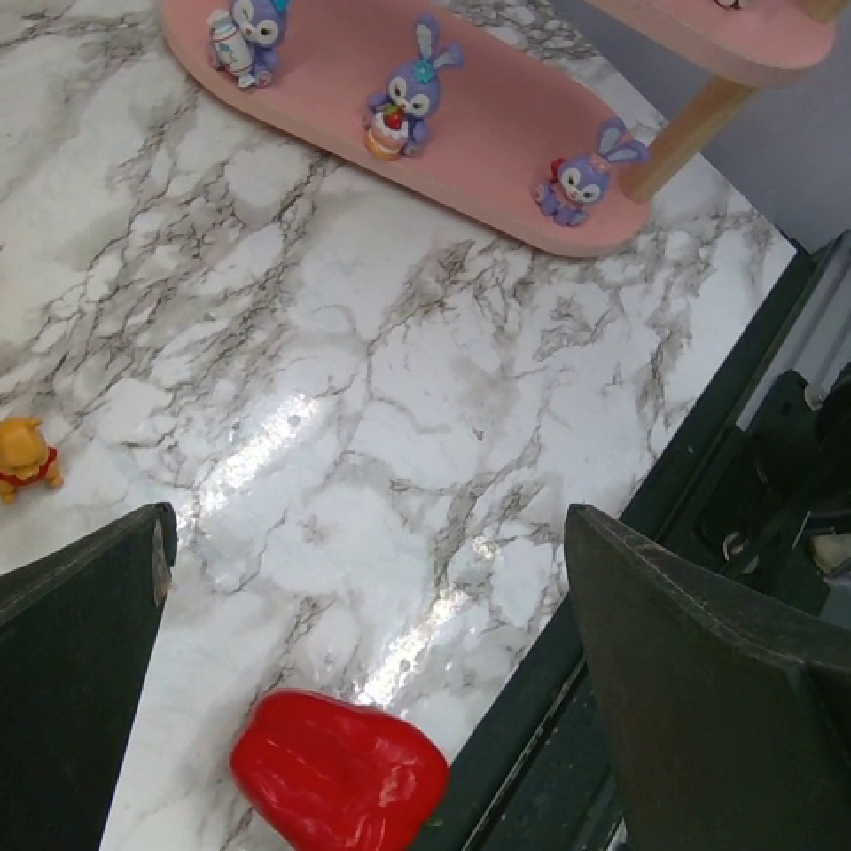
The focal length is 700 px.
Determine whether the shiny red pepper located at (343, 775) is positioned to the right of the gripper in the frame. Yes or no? no
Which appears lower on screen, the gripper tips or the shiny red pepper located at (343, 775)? the shiny red pepper located at (343, 775)
